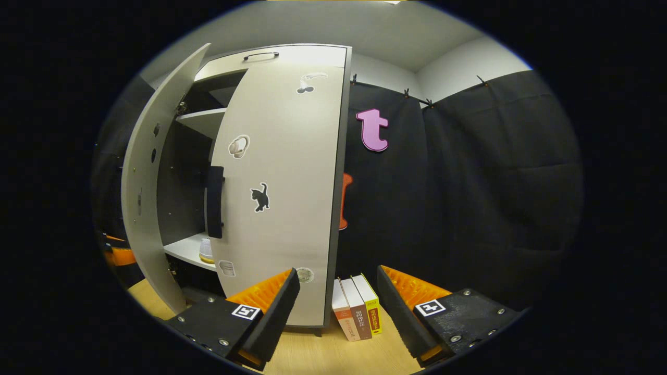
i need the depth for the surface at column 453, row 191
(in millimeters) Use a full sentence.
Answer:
In this image, the depth of the surface at column 453, row 191 is roughly 712 mm.
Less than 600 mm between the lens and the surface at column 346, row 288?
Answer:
Yep.
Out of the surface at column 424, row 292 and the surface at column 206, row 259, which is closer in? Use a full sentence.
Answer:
Weighing the surface at column 424, row 292 against the surface at column 206, row 259 for camera distance, the nearer is the surface at column 424, row 292.
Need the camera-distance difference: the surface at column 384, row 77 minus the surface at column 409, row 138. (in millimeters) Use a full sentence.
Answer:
The surface at column 384, row 77 is more remote from the camera than the surface at column 409, row 138 by 166 mm.
